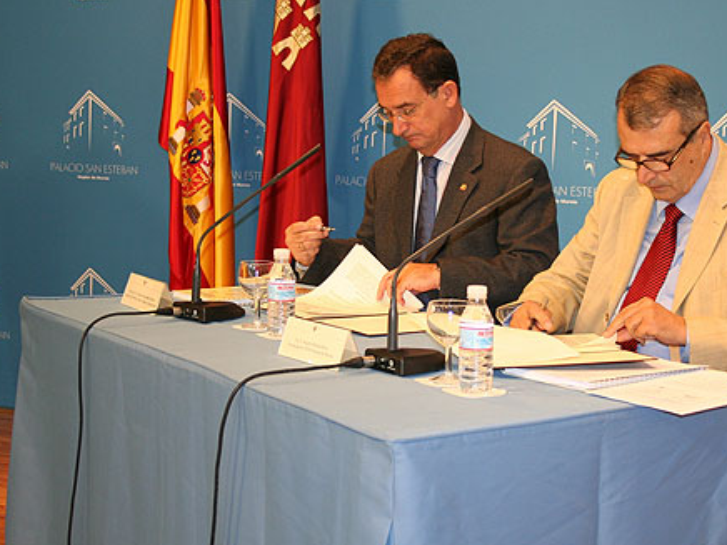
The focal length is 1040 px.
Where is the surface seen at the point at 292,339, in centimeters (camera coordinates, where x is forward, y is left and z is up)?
(191, 13, -12)

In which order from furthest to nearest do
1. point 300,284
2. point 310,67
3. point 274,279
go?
point 310,67 → point 300,284 → point 274,279

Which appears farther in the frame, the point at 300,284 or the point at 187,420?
the point at 300,284

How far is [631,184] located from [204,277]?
92.7 inches

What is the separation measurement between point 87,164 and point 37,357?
2.66 m

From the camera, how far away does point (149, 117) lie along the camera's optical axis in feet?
16.0

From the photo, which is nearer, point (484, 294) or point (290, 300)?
point (484, 294)

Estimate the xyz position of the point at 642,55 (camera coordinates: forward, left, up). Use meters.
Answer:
(3.63, -0.99, 0.77)

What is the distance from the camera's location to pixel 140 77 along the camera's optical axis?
16.0ft

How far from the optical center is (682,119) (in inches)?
86.3

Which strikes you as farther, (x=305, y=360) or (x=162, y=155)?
(x=162, y=155)

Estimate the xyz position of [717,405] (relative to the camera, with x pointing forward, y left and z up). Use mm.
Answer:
(1541, -537, -202)

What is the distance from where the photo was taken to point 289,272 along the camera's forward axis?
227 centimetres

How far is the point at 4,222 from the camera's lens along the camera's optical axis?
520cm

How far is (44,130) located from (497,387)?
394 cm

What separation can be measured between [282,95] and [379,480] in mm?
3213

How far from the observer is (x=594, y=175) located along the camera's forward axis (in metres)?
3.83

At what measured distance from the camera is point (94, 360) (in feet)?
7.36

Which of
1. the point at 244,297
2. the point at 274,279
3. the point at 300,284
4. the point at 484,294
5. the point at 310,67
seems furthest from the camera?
the point at 310,67

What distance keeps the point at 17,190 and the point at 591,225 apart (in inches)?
133

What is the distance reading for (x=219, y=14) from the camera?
4.44 m

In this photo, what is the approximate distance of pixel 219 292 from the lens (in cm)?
279

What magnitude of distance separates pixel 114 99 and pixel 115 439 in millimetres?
3116
